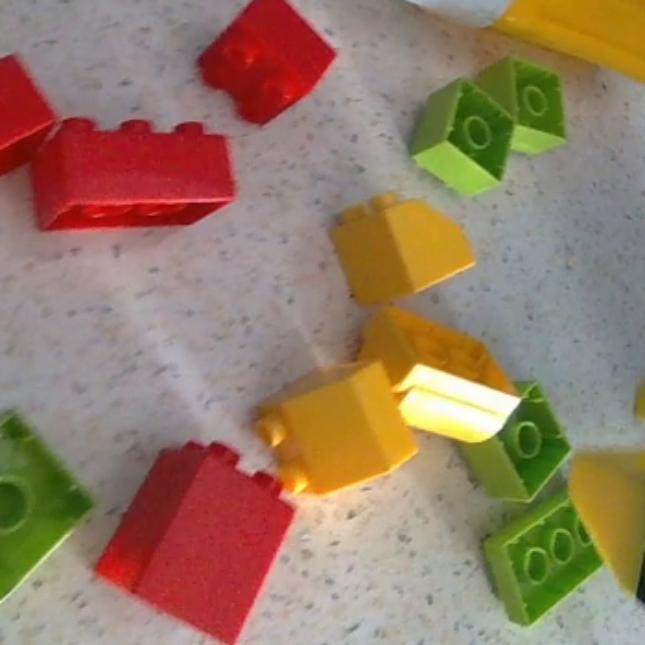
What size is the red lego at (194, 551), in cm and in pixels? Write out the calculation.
Actual size ≈ 3.7 cm
Edges: (162, 610), (239, 472)
Size in pixels = √((239 − 162)² + (610 − 472)²) = 158 px
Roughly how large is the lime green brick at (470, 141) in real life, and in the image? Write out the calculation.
Actual size ≈ 3.8 cm
Edges: (425, 110), (505, 165)
Size in pixels = √((505 − 425)² + (165 − 110)²) = 97 px
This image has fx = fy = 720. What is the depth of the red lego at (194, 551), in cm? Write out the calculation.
Depth = focal length × actual size / size in pixels = 720 × 3.7 / 158 = 16.9 cm
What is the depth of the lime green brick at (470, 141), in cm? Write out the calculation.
Depth = focal length × actual size / size in pixels = 720 × 3.8 / 97 = 28.2 cm
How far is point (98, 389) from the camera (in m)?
0.202
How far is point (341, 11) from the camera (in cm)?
27.7
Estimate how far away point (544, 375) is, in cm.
30.3
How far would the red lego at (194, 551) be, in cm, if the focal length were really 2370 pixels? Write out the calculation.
Depth = focal length × actual size / size in pixels = 2370 × 3.7 / 158 = 55.5 cm
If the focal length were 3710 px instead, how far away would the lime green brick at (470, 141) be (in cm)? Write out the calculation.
Depth = focal length × actual size / size in pixels = 3710 × 3.8 / 97 = 145.3 cm
